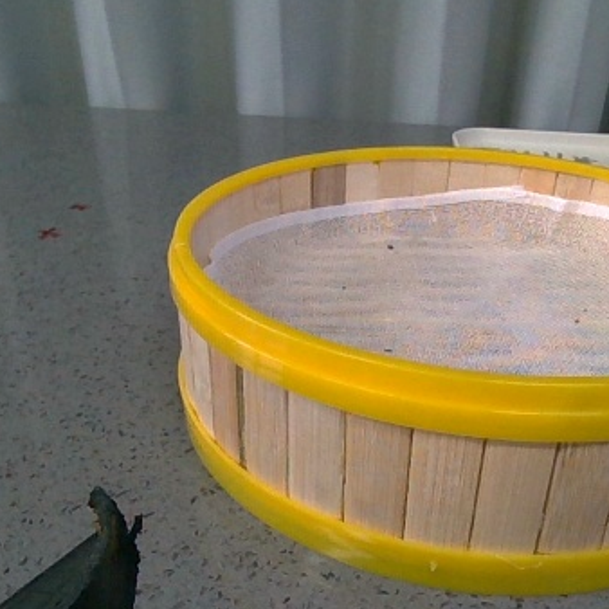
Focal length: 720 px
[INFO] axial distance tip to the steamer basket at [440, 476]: 6.8cm
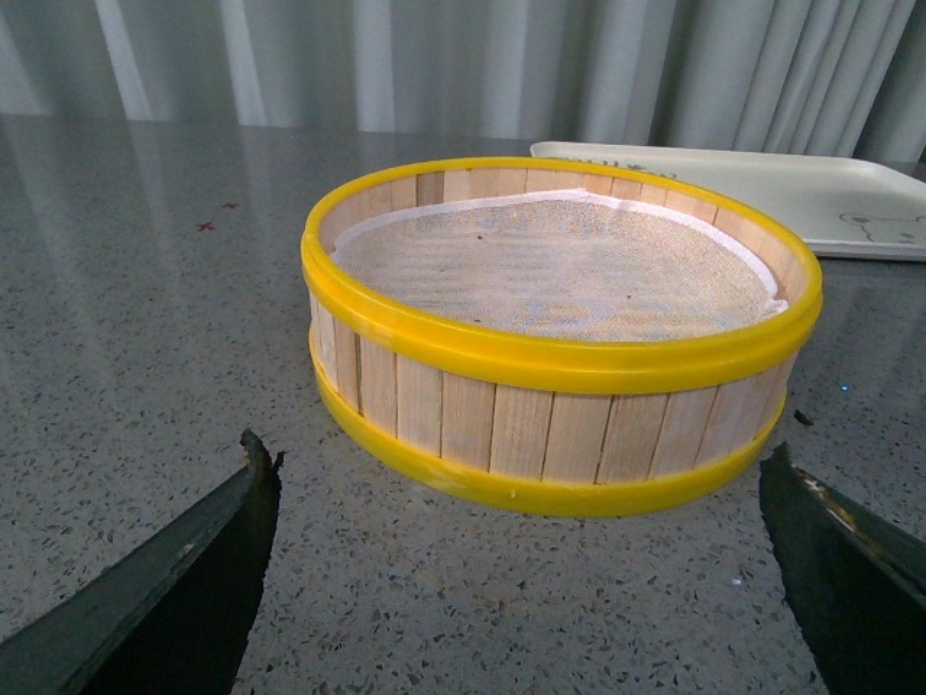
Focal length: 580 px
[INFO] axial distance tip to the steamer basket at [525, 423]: 6.8cm
